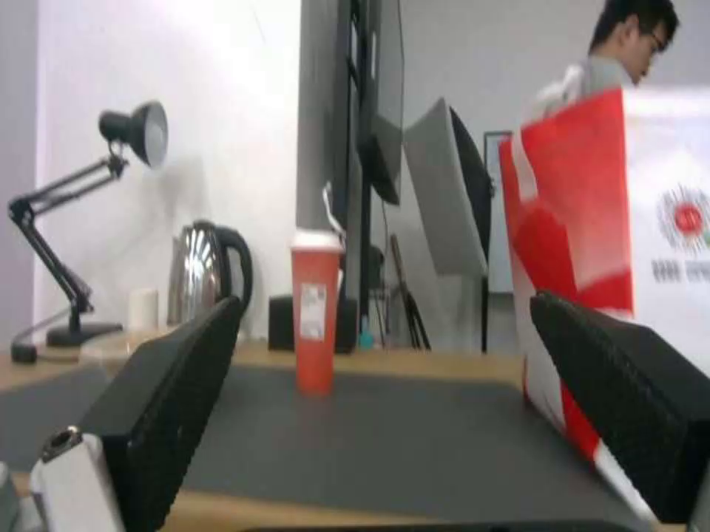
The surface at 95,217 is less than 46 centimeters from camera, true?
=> No.
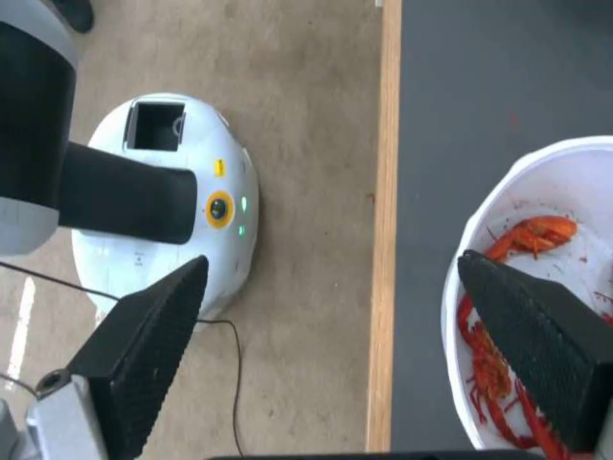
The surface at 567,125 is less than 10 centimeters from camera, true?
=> No.
